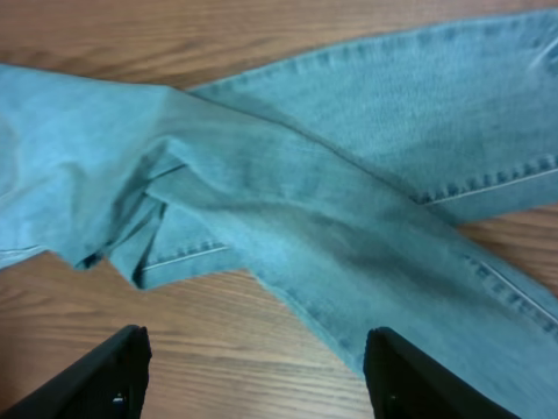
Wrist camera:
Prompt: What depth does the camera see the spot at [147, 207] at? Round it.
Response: Roughly 14 inches.

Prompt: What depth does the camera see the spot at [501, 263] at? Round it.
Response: Roughly 11 inches.

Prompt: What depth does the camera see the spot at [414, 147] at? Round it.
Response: Roughly 11 inches.

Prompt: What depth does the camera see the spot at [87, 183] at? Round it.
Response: Roughly 14 inches.

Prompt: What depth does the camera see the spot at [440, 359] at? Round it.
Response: Roughly 12 inches.

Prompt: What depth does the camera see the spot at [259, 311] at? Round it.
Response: Roughly 14 inches.

